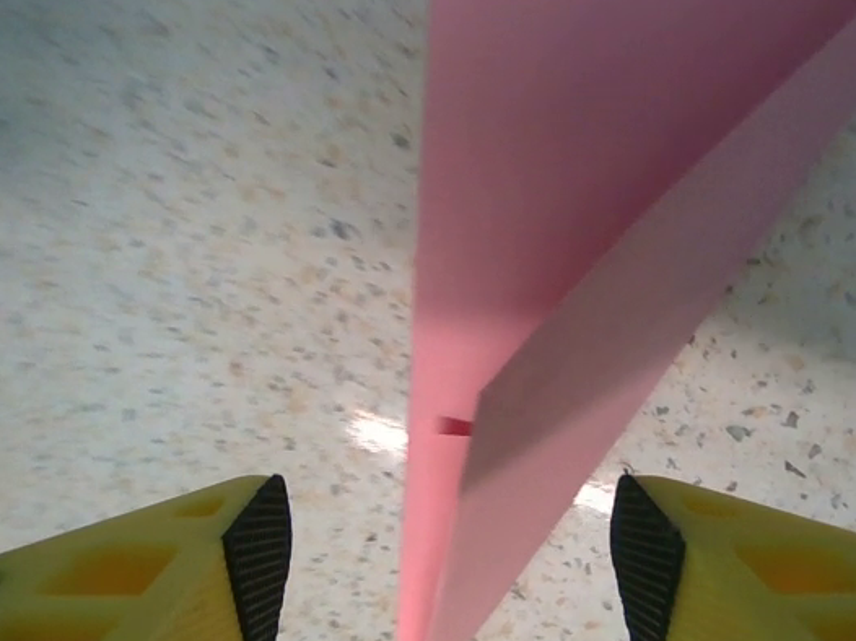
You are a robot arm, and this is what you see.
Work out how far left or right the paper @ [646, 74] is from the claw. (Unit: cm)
About 3.8 centimeters to the right, I think.
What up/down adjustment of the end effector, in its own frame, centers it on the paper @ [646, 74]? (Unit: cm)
Move 5.2 centimeters up.
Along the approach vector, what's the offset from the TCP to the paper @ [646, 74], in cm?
5.8 centimeters along the approach axis.
